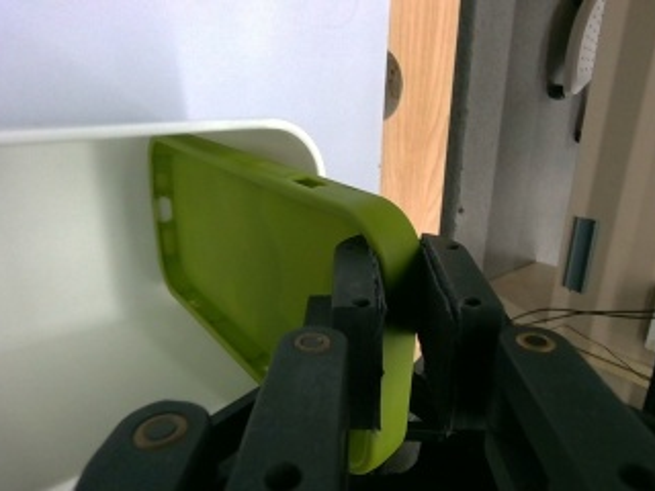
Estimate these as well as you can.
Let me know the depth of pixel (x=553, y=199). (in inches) ~72.2 in.
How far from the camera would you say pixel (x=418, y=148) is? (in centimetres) ~35.0 cm.
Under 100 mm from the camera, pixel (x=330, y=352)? Yes.
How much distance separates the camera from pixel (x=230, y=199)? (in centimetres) ~17.4 cm.
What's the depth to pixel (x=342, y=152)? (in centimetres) ~27.7 cm.
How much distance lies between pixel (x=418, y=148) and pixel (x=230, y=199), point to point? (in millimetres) ~216 mm.
